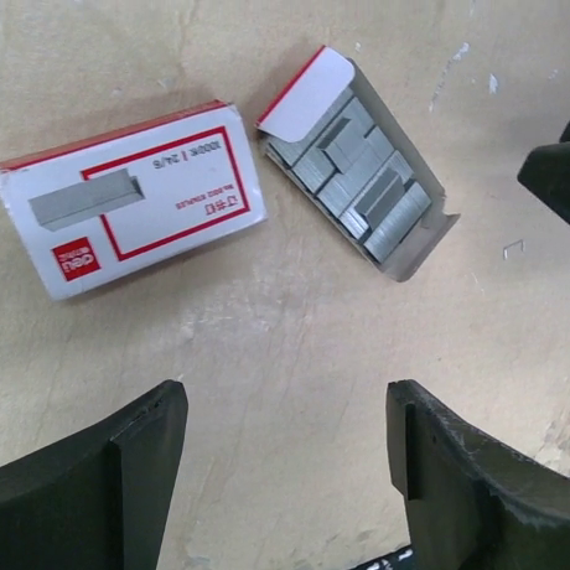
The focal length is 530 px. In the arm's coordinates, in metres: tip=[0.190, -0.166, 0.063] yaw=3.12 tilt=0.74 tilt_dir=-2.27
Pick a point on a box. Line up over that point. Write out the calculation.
Box: pixel (131, 195)
Spot straight below the gripper: (224, 334)
Error right in the image ≈ -0.032 m
Error up in the image ≈ 0.052 m
Image right, in the arm's axes = (cos(yaw), sin(yaw)) = (cos(3.12), sin(3.12)) = (-1.000, 0.022)
Image up, in the arm's axes = (-sin(yaw), cos(yaw)) = (-0.022, -1.000)
Move = error right * image right + error up * image up = -0.032 * (-1.000, 0.022) + 0.052 * (-0.022, -1.000) = (0.031, -0.053) m
Goal = tip + move = (0.190, -0.166) + (0.031, -0.053) = (0.221, -0.219) m
Length of the move = sqrt(0.031^2 + (-0.053)^2) = 0.061 m
Already lined up (within 0.02 m)? 0.061 >= 0.02, so no
